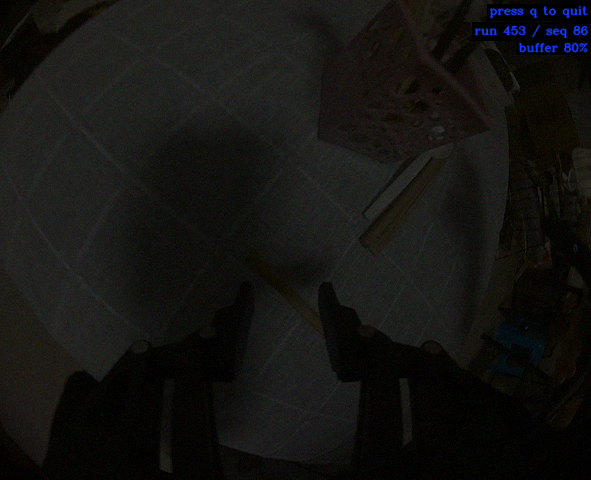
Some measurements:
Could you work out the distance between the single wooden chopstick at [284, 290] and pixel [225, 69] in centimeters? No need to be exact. 16 cm
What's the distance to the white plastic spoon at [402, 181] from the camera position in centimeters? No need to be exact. 17 cm
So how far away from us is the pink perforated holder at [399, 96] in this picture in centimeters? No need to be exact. 8 cm
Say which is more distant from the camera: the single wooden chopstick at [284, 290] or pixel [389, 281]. pixel [389, 281]
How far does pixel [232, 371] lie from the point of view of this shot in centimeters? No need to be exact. 6 cm
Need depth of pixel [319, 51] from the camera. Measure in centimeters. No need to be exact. 15 cm
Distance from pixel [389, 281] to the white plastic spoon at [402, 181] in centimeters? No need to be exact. 8 cm
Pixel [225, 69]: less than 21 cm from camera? yes
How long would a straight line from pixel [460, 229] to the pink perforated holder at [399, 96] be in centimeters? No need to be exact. 21 cm
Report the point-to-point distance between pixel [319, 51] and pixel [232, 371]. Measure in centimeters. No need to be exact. 23 cm
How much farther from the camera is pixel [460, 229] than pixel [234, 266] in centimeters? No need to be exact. 8 cm
